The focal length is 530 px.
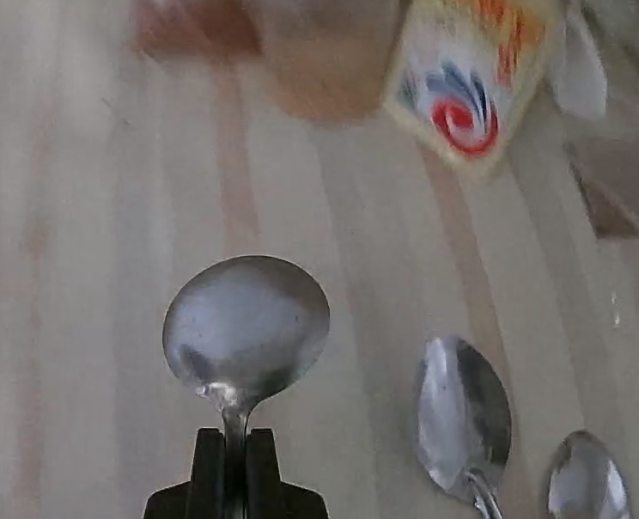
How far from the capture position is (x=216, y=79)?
0.231 metres

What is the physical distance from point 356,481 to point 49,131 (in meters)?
0.197

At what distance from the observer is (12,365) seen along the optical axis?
170 mm

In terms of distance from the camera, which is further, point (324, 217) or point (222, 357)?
point (324, 217)

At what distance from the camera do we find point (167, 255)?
19.2cm

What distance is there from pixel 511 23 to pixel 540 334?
112 mm

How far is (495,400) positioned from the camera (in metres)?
0.174

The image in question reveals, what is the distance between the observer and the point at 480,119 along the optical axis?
0.661 ft

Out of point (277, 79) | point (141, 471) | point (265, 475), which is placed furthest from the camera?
point (277, 79)

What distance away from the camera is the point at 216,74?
0.232 metres

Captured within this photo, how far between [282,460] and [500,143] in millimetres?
145

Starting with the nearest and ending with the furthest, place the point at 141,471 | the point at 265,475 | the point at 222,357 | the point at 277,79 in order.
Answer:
the point at 265,475 → the point at 222,357 → the point at 141,471 → the point at 277,79

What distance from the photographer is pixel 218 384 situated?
11.9cm

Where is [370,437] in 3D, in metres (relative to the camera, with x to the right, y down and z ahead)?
(0.018, 0.058, 0.167)

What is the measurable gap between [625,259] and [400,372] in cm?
11.5

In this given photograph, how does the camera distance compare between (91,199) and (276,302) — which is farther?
(91,199)

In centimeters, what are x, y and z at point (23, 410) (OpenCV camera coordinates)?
(-10.5, 5.3, 16.3)

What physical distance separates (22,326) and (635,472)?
0.240 m

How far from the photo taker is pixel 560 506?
158mm

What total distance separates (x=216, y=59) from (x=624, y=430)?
236 millimetres

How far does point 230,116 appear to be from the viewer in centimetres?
22.1

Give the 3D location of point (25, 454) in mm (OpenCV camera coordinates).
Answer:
(-102, 67, 156)
